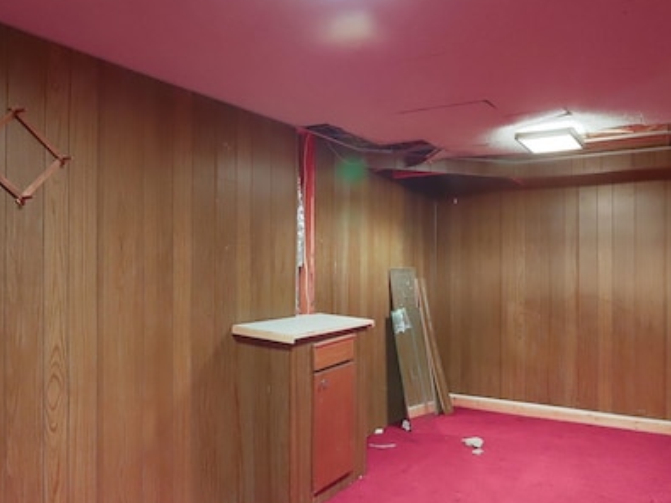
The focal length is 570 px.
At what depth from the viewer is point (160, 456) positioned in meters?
2.67

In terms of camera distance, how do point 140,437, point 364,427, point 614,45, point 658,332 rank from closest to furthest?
point 614,45, point 140,437, point 364,427, point 658,332

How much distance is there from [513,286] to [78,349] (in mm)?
3694

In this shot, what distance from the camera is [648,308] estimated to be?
14.4ft

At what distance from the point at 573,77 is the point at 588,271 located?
254 cm

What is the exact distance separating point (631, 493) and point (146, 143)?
319 cm

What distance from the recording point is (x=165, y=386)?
2712 millimetres

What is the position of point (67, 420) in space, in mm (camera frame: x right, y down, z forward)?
(-1057, 671, 2293)

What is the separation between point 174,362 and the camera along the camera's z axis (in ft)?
9.05

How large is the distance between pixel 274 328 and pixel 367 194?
175 centimetres

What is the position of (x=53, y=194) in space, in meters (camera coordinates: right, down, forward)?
(-1.08, -0.21, 2.29)

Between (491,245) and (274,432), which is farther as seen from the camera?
(491,245)

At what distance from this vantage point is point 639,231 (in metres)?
4.42

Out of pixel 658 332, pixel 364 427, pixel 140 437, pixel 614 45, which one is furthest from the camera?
pixel 658 332

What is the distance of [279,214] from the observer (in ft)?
11.3

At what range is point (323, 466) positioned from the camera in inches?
121

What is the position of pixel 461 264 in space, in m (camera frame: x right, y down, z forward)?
(1.16, 0.12, 5.22)

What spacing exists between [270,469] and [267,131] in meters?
1.85

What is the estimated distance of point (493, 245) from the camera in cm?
506

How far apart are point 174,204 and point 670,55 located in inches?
86.9

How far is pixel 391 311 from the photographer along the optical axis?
15.3 feet

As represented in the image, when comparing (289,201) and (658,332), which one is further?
(658,332)

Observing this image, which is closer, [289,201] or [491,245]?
[289,201]
